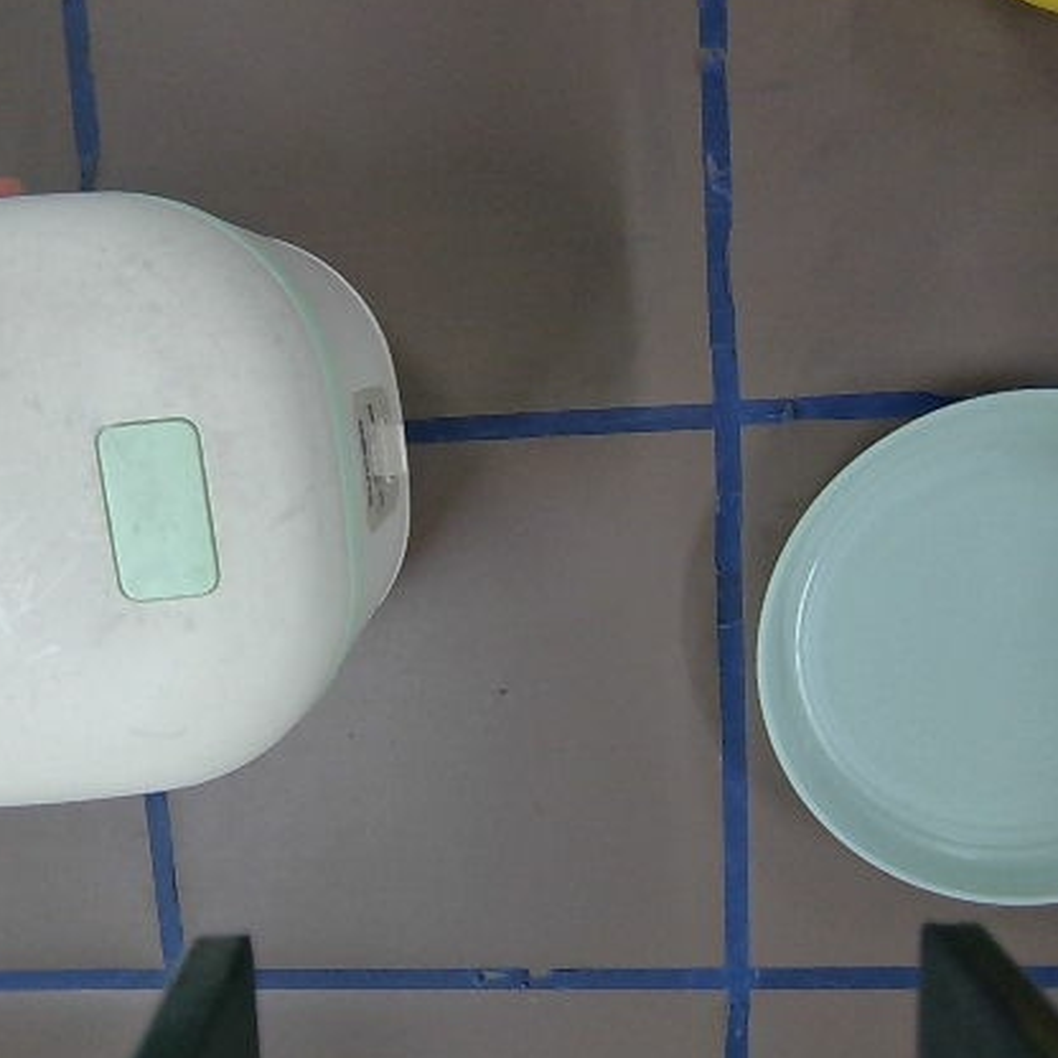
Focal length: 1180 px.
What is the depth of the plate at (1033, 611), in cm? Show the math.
Actual span ≈ 20.2 cm
Edge pixels: (1030, 392), (1030, 901)
Span in pixels = 901 − 392 = 509 px
Distance = focal length × actual span ÷ span in pixels = 1180 × 20.2 ÷ 509 = 46.8 cm
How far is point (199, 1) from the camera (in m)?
0.453
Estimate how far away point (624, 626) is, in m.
0.481
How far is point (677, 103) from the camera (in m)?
0.443
